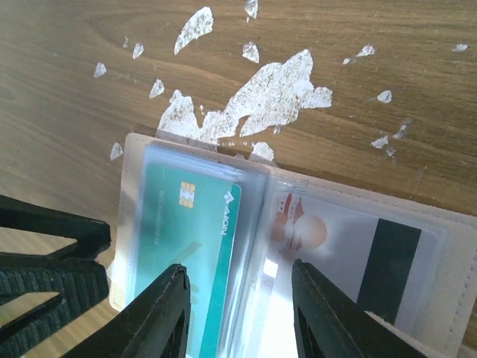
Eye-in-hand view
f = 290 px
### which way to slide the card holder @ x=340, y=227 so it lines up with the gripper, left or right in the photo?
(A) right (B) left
(B)

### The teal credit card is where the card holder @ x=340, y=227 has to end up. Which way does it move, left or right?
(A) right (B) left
(B)

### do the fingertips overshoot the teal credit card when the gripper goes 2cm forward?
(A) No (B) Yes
(A)

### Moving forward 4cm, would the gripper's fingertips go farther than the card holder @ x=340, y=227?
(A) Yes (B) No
(A)

